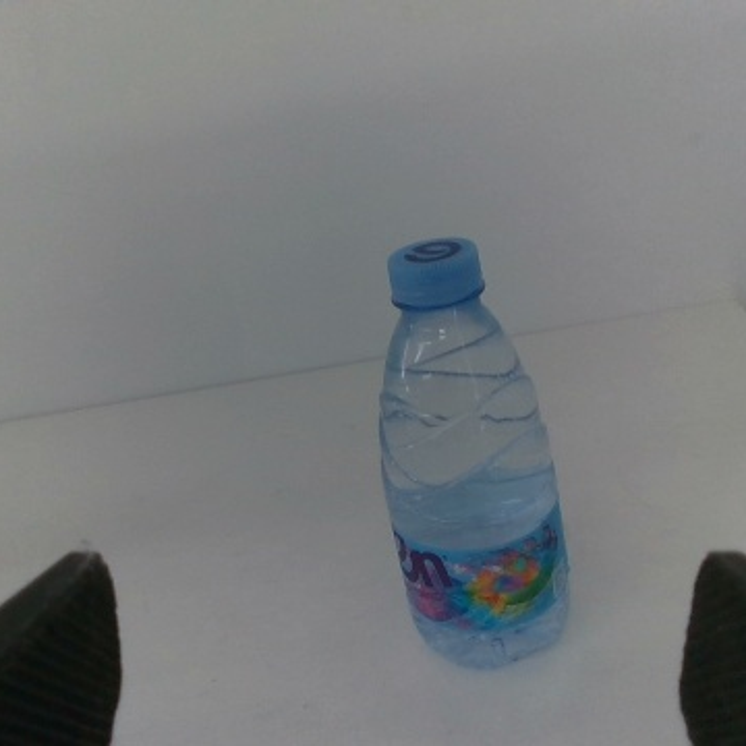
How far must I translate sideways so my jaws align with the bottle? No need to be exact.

0.03 m to the right

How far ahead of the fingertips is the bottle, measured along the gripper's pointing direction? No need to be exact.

0.20 m

